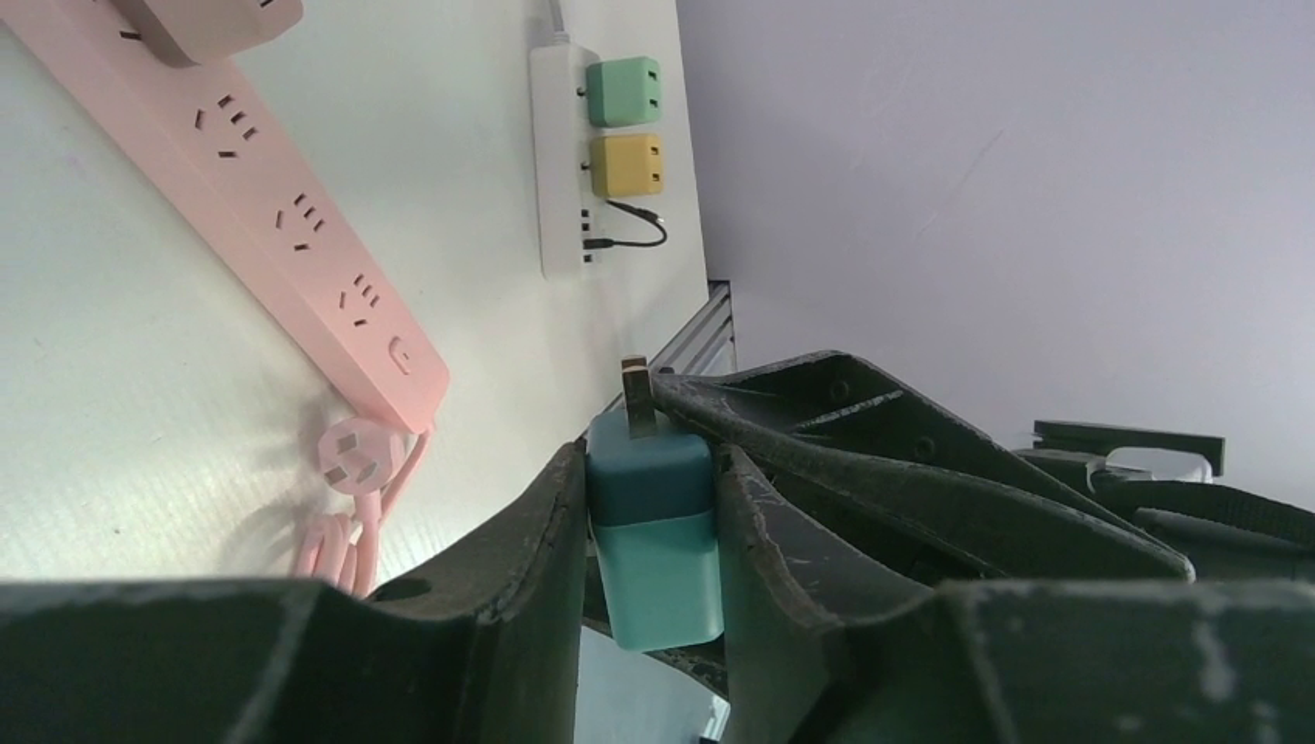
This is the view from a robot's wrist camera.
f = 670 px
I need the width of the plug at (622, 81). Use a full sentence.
The real-world width of the plug at (622, 81) is close to 5.1 centimeters.
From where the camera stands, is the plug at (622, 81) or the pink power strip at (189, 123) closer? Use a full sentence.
Between the plug at (622, 81) and the pink power strip at (189, 123), the one closer to the camera is the pink power strip.
